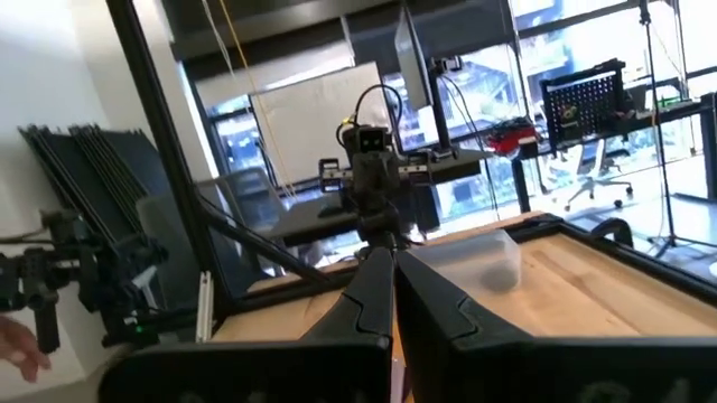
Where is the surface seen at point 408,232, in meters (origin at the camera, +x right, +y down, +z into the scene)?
(0.092, 0.068, 0.786)

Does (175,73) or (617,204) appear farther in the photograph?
(175,73)

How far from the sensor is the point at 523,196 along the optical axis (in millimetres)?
2615

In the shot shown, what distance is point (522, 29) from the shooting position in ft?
11.415

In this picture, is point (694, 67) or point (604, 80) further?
point (694, 67)

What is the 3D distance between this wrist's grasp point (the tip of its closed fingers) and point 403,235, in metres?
0.675

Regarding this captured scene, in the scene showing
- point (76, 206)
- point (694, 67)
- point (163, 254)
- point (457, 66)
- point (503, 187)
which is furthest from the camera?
point (694, 67)

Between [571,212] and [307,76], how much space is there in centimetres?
280.8

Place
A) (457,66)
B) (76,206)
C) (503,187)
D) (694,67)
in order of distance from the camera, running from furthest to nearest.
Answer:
(694,67) → (503,187) → (76,206) → (457,66)

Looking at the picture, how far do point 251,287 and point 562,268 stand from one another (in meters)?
0.671

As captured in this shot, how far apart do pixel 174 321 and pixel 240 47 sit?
3379 mm

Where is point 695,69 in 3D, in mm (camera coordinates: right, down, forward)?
(3120, -1241, 3401)

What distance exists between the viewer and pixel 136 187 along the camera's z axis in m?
2.780

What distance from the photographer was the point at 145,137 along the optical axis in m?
3.199

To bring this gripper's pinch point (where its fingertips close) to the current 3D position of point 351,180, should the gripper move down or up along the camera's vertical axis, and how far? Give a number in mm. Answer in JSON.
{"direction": "up", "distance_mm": 52}

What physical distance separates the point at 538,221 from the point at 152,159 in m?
3.251

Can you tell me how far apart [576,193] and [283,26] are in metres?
3.221

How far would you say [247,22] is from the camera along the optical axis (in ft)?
11.450

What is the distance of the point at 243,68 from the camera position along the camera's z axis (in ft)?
11.846

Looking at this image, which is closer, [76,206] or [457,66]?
[457,66]

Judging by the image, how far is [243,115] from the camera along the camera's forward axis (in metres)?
3.689

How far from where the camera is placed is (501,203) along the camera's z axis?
3181 mm

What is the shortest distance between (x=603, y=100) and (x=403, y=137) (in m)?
1.768

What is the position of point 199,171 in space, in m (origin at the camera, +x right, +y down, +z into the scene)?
(-1.646, -0.288, 3.579)

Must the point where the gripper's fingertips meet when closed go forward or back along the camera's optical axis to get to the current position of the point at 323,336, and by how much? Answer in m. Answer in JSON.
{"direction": "back", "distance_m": 0.051}

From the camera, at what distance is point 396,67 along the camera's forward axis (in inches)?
140.93

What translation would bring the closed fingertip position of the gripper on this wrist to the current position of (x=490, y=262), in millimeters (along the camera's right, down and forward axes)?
(186, 79, 464)
